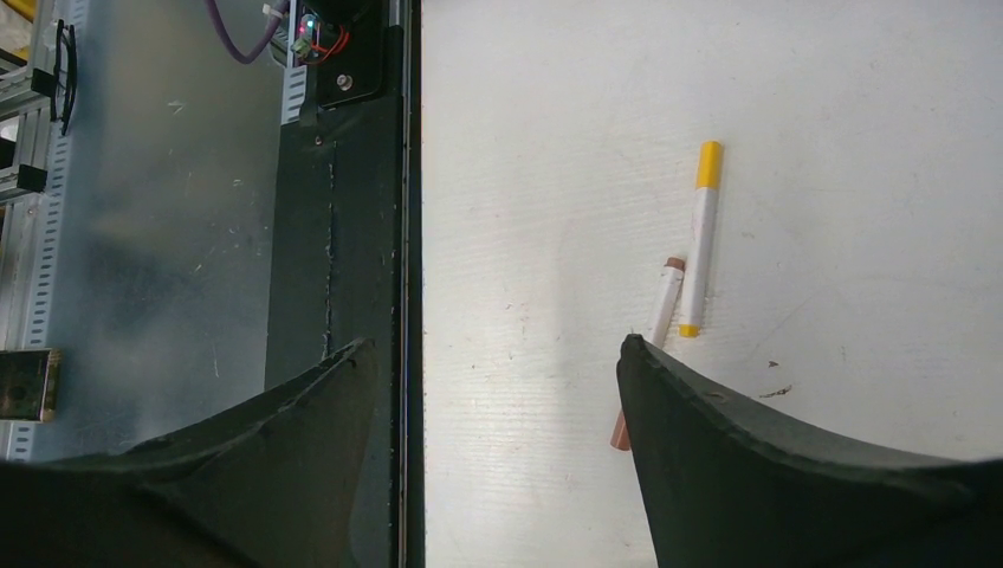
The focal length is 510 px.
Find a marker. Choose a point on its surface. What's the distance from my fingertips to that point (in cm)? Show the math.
Where the fingertips would meet: at (497, 349), depth ≈ 14.9 cm
Marker: at (709, 172), depth ≈ 31.5 cm
Ahead = object depth - fingertip depth = 31.5 - 14.9 = 16.6 cm
Right of the fingertips ≈ 12.9 cm
Down from the fingertips ≈ -9.0 cm
Distance = √(ahead² + right² + down²) = √(16.6² + 12.9² + (-9.0)²) = 22.9 cm
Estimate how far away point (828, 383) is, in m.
0.28
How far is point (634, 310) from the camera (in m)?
0.33
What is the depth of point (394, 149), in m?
0.42
